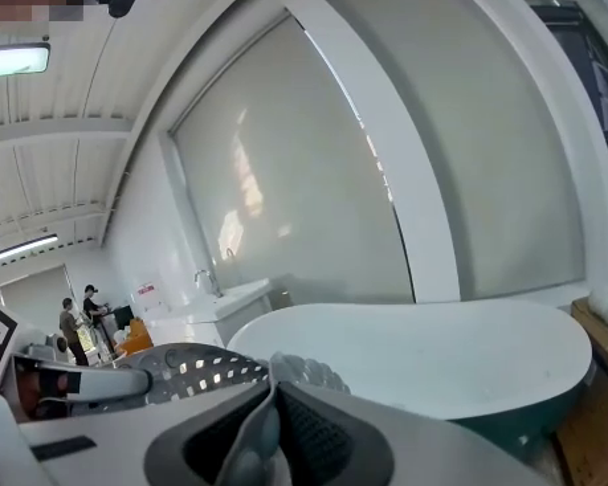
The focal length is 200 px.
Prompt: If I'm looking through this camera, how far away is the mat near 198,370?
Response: Approx. 5.4in

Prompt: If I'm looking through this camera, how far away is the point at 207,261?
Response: Approx. 67.0in

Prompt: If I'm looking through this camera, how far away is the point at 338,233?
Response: Approx. 47.0in

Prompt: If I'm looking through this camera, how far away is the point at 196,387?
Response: Approx. 5.0in

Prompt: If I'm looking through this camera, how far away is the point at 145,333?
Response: Approx. 86.9in

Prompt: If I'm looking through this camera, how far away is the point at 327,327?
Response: Approx. 37.9in

